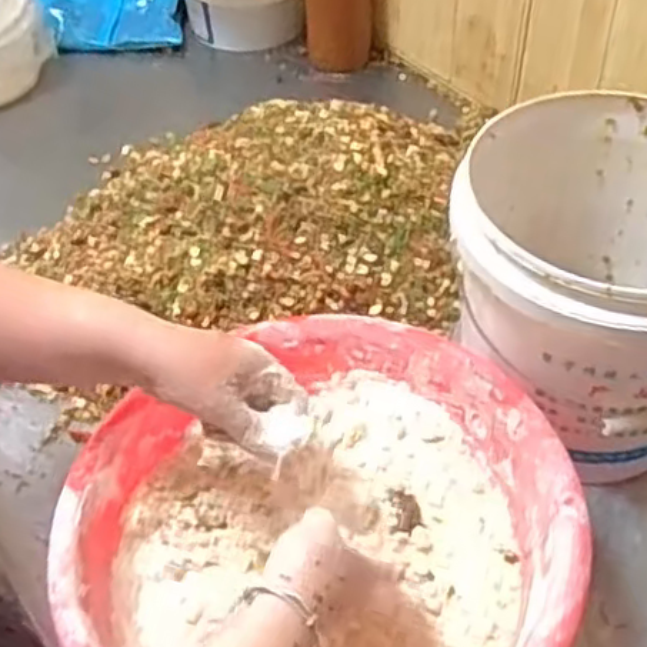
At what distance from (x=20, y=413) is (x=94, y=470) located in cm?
24.8

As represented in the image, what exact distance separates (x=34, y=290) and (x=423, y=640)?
0.38m

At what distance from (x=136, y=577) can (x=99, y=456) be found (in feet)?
0.33

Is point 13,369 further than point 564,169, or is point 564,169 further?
point 564,169

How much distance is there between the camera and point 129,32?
1.33 metres

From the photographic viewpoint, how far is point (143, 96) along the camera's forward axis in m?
1.27

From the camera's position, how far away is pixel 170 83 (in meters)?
1.29

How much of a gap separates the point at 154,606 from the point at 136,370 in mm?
193

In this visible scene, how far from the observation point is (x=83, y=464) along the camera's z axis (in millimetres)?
655

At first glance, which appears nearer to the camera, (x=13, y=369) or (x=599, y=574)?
(x=13, y=369)

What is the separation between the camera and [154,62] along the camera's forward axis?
1307mm

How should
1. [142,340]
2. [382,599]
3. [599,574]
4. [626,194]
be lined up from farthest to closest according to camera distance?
[626,194] > [599,574] > [382,599] > [142,340]

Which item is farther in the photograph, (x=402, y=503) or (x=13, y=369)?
(x=402, y=503)

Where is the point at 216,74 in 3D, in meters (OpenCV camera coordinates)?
(-0.160, -0.374, 1.304)

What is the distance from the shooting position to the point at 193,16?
1.34m

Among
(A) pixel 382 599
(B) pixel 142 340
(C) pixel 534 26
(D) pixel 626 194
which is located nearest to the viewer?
(B) pixel 142 340

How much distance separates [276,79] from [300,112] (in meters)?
0.31

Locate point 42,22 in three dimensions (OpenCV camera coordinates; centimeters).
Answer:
(-39.8, -42.9, 124.0)

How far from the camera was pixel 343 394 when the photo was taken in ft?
2.54

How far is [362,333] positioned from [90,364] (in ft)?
0.77

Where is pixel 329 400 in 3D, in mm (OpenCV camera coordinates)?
(6, 67, 773)

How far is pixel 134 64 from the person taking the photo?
4.274 ft

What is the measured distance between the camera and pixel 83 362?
619 millimetres
